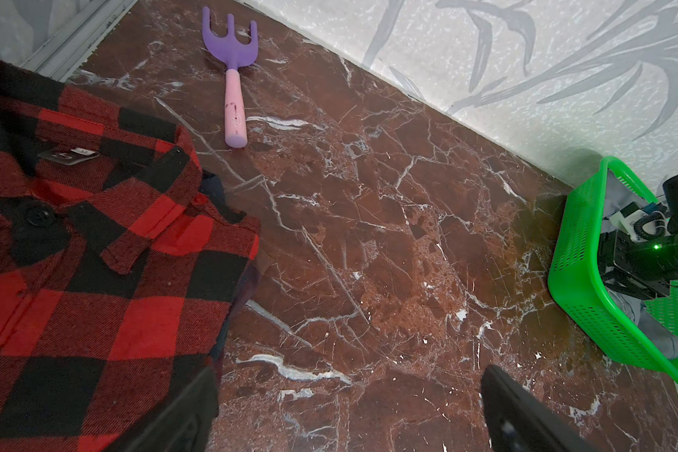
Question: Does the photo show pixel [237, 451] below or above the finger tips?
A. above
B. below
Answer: B. below

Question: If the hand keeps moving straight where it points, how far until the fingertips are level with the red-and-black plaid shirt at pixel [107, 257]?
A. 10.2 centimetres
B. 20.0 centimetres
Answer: A. 10.2 centimetres

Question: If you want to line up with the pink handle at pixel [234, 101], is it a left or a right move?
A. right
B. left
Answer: B. left

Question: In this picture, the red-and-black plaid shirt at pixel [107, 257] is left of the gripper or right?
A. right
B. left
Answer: B. left

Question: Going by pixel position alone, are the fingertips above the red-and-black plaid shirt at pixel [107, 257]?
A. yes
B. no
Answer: B. no

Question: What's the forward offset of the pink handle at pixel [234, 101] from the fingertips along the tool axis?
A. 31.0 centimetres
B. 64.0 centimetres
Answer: A. 31.0 centimetres

